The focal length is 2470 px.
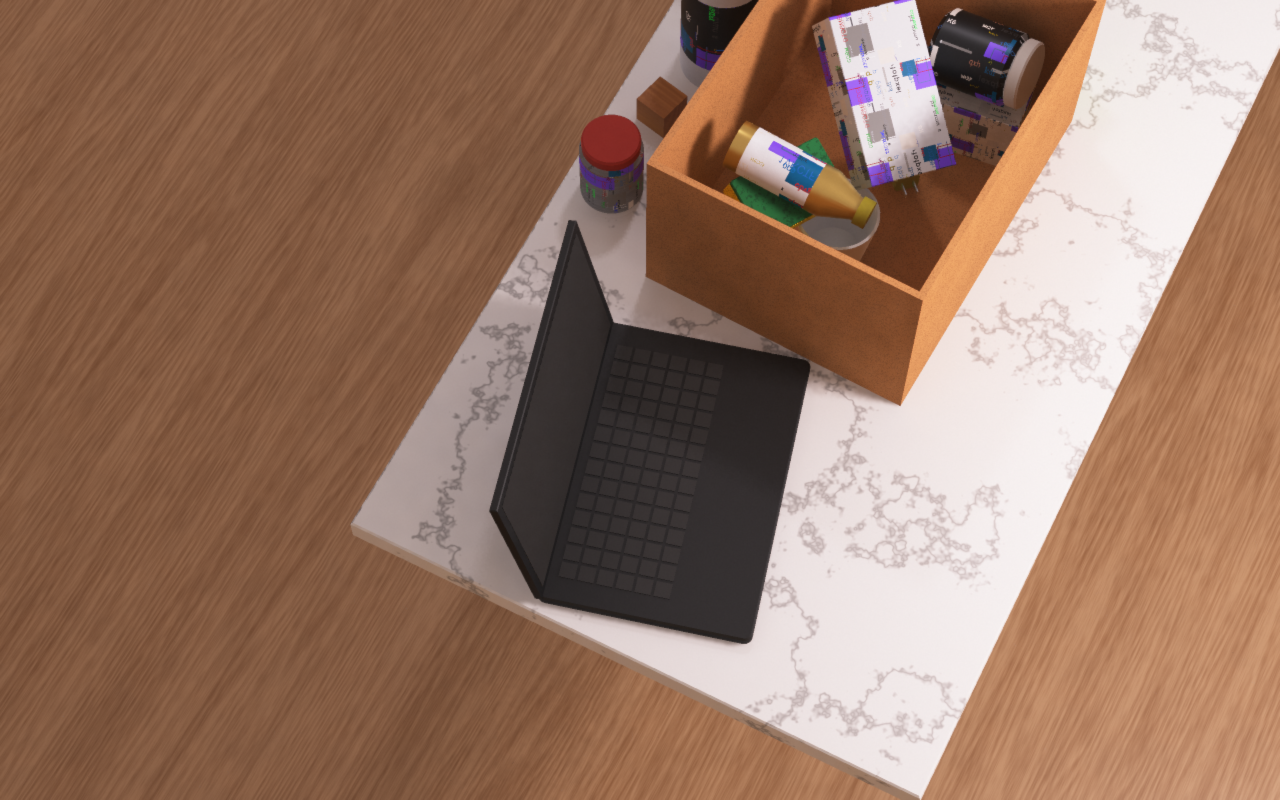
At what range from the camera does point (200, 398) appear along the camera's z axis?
3210mm

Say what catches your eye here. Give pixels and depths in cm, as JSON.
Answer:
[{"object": "jar", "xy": [611, 164], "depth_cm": 252.6}, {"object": "bottle", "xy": [796, 176], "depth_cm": 243.7}]

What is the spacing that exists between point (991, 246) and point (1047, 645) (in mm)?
693

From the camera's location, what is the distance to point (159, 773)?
9.776 feet

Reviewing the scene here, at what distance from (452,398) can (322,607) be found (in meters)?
0.66

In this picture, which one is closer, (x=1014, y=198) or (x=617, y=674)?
(x=1014, y=198)

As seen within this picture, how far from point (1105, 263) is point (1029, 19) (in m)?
0.27

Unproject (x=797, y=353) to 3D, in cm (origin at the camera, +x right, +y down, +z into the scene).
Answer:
(16.2, -4.8, 253.6)

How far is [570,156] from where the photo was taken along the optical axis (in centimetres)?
337.9

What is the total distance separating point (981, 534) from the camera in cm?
244.6

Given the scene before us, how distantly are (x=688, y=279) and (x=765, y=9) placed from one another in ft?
0.93

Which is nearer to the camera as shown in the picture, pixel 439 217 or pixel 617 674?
pixel 617 674

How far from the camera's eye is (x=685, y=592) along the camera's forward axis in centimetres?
240.4

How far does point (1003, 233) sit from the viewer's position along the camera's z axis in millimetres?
2596

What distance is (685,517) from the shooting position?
8.003 ft

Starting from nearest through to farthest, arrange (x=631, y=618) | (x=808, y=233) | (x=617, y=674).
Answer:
(x=631, y=618) < (x=808, y=233) < (x=617, y=674)

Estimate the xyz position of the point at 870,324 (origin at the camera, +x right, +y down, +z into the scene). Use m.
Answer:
(0.225, -0.074, 2.405)

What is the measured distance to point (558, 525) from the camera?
2.43 meters
